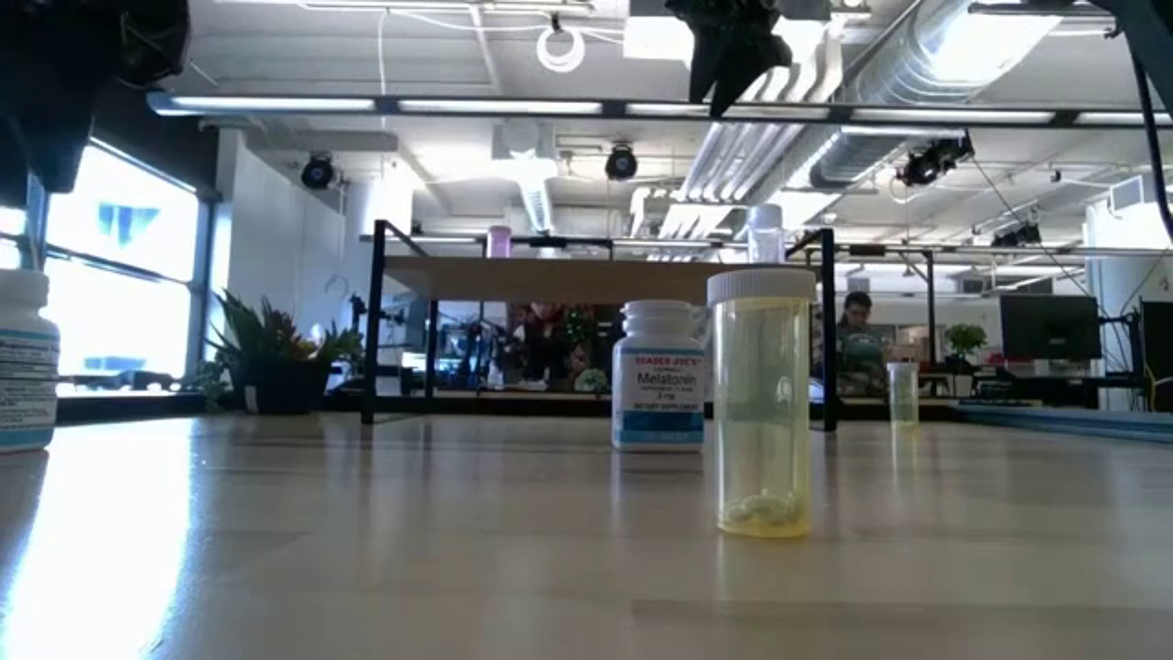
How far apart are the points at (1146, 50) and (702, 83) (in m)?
0.321
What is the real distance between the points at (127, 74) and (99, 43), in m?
0.099
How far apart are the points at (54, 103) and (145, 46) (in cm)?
8.1
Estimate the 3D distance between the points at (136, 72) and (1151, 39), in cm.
67.4
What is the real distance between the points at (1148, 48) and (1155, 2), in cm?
3.0
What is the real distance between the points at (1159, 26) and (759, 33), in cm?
29.2
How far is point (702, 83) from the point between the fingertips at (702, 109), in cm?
3.4
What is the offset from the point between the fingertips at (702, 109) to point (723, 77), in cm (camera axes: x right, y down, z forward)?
2.3, -3.6, 1.3
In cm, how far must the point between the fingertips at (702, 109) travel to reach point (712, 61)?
5.1
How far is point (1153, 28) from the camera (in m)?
0.413
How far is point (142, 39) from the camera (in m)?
0.337
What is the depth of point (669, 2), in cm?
59.2
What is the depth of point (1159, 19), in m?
0.408
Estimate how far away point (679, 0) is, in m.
0.588
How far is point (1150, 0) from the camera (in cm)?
41.1
